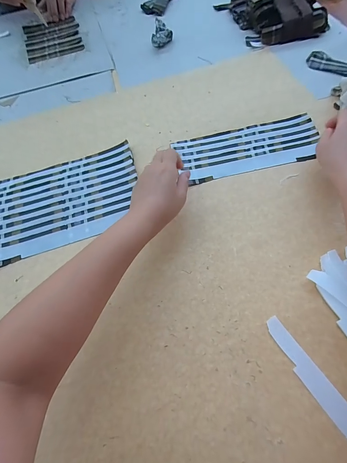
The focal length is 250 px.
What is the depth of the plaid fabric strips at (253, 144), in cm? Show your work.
Edge pixels: (183, 164), (319, 134)
Real span ≈ 24.9 cm
Span in the image = √((319 − 183)² + (164 − 134)²) = 139 px
Depth = focal length × real span ÷ span in the image = 250 × 24.9 ÷ 139 = 44.8 cm
